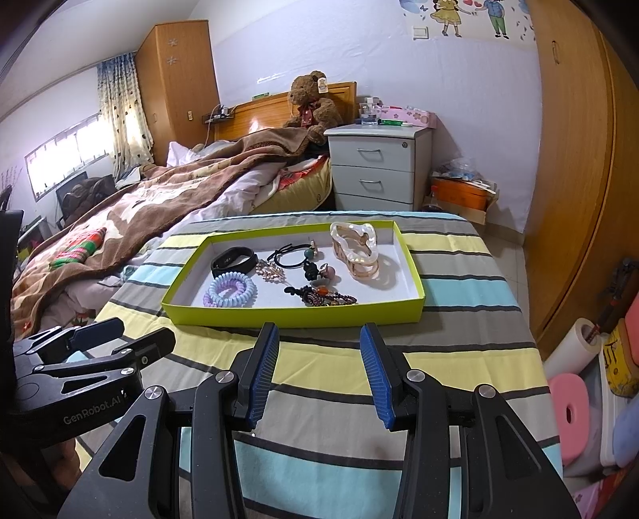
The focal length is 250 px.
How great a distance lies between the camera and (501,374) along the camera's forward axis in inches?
6.13

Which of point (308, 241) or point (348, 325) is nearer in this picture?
point (348, 325)

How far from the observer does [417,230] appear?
13.94 inches

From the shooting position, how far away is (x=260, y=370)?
0.274 ft

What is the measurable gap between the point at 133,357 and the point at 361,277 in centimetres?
23.7

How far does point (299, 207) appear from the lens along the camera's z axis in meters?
1.012

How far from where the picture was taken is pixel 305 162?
1093 millimetres

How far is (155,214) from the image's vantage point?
2.272 feet

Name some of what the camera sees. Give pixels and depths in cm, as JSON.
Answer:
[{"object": "striped cloth", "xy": [451, 355], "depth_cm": 18.6}]

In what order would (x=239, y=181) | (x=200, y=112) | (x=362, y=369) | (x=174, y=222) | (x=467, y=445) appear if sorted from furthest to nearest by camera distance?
(x=200, y=112) > (x=239, y=181) > (x=174, y=222) > (x=362, y=369) > (x=467, y=445)

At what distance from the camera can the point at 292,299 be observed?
0.266m

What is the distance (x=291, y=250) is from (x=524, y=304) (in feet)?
3.372

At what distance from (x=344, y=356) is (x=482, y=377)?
12.6 cm

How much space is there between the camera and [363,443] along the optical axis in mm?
141

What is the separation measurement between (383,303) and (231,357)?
15.0 centimetres

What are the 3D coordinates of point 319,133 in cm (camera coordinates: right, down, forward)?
(0.9, -62.0, 101.7)

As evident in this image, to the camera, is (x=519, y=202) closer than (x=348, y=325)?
No

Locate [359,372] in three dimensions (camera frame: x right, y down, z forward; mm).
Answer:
(35, 87, 190)
